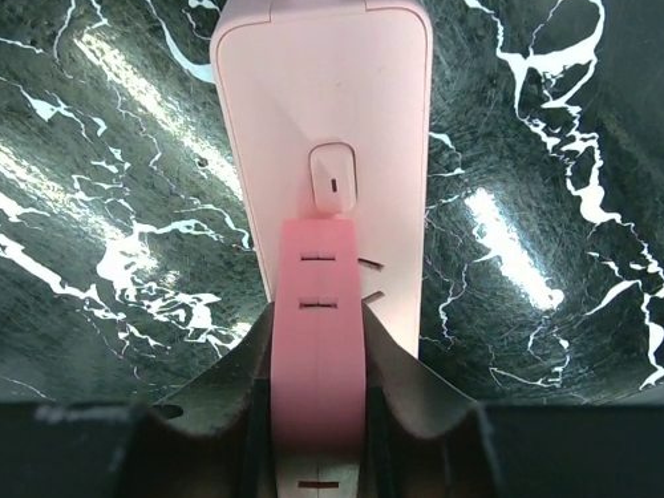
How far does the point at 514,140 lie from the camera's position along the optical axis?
0.150 metres

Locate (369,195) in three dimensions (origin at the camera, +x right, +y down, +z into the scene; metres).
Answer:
(0.009, -0.013, 0.123)

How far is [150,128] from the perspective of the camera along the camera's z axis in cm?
13.7

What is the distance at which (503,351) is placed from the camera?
220mm

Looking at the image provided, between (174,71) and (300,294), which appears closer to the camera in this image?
(300,294)

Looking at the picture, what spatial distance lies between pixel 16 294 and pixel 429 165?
144 mm

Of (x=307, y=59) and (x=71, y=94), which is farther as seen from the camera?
(x=71, y=94)

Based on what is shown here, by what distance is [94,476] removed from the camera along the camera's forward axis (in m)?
0.037

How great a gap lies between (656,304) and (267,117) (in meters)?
0.181

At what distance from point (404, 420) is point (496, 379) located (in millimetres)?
183

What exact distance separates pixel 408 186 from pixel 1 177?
0.371ft

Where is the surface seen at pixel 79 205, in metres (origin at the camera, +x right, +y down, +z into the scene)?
(-0.075, -0.013, 0.152)

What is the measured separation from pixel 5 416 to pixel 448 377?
0.214m

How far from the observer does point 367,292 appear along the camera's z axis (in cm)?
14.5

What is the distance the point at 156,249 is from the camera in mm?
166

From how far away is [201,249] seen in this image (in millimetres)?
168

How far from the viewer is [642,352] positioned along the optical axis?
23.0 cm

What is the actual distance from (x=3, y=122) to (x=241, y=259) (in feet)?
0.254

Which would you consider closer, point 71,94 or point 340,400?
point 340,400

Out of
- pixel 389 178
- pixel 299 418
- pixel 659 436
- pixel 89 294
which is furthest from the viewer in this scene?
pixel 89 294

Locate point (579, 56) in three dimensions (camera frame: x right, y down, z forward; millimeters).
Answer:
(64, -50, 134)

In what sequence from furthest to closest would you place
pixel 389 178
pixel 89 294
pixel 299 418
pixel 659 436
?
pixel 89 294 > pixel 389 178 > pixel 299 418 > pixel 659 436

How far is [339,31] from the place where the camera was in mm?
98
